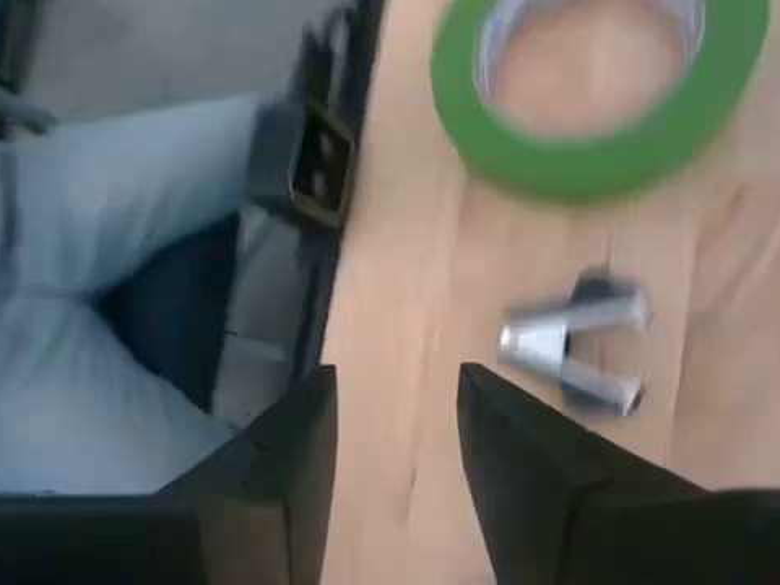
Relative to the gripper, where exactly is the green tape at [587, 169]: left/right, above/below, ahead/behind? Reply in plain English.
Answer:
Looks like 78 millimeters right, 31 millimeters up and 105 millimeters forward.
